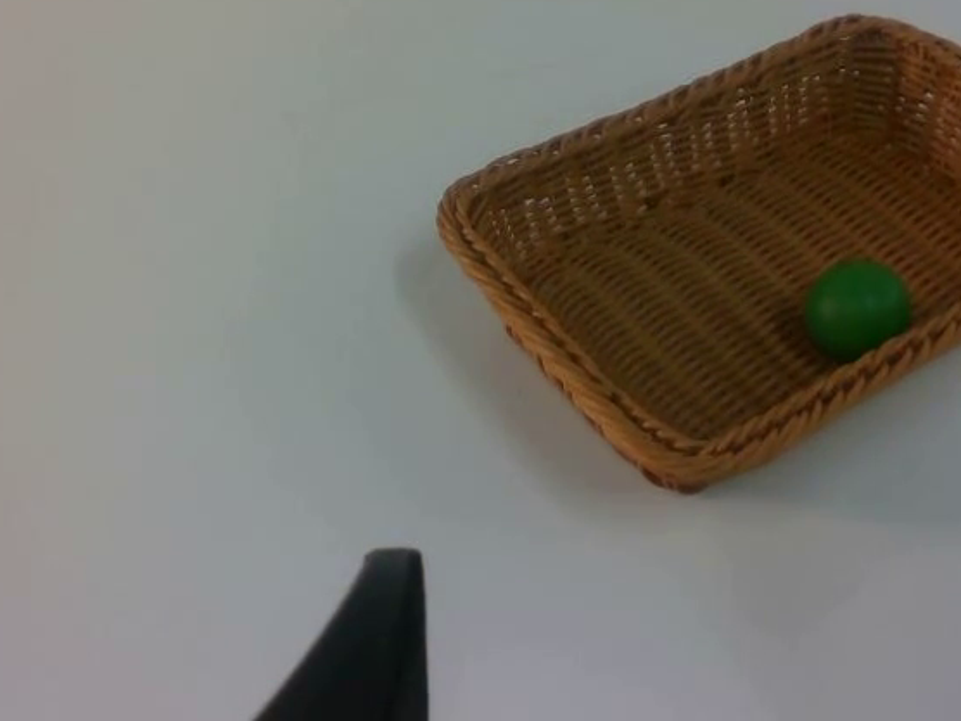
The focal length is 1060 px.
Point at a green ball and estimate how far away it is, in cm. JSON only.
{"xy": [858, 305], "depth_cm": 46.7}
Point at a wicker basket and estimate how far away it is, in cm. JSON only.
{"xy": [647, 246], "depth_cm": 54.4}
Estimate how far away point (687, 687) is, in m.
0.40
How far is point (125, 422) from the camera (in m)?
0.49
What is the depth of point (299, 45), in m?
0.69
